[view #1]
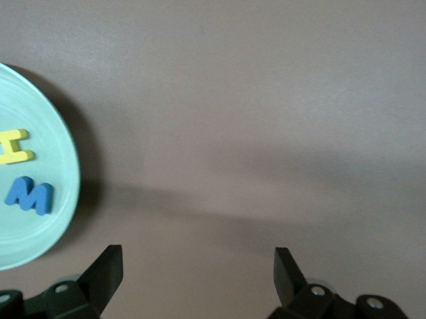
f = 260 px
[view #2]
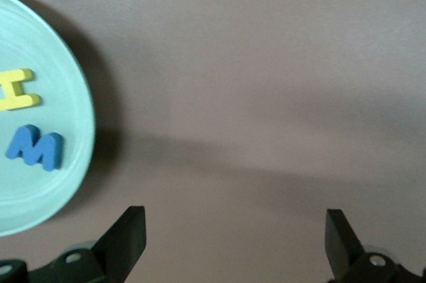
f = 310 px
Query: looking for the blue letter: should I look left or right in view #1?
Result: left
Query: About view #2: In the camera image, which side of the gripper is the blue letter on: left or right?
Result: left
